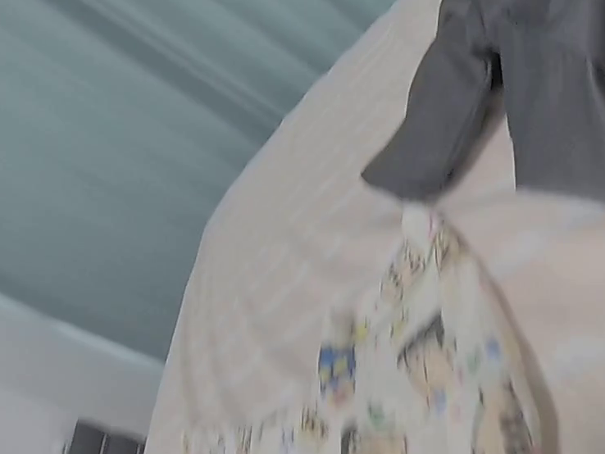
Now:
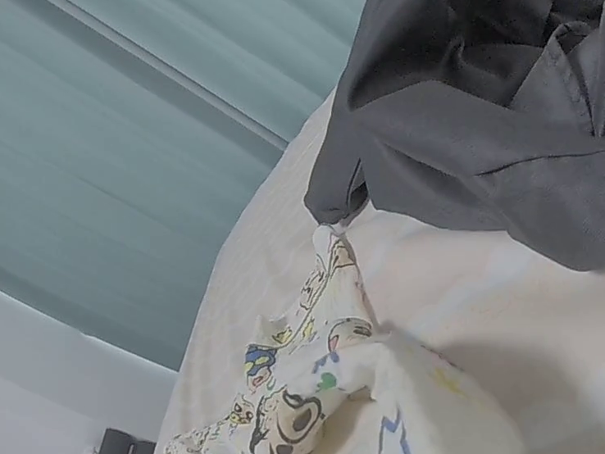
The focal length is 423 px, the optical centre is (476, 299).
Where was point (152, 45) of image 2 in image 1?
[137, 7]
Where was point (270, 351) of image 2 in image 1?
[347, 351]
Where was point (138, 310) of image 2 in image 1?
[108, 296]
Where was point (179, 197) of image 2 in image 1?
[158, 173]
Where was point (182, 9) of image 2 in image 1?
out of view
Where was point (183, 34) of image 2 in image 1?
out of view
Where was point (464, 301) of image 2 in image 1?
out of view
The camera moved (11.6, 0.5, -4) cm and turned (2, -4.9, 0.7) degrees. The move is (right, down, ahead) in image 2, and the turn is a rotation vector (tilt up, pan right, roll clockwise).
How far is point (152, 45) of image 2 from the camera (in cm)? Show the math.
Same point in image 1: (137, 7)
Lens distortion: too large to triangulate
Estimated depth ≈ 101.6 cm
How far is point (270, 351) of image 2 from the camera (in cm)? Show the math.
Same point in image 1: (347, 351)
Lens distortion: too large to triangulate
Estimated depth ≈ 35.0 cm
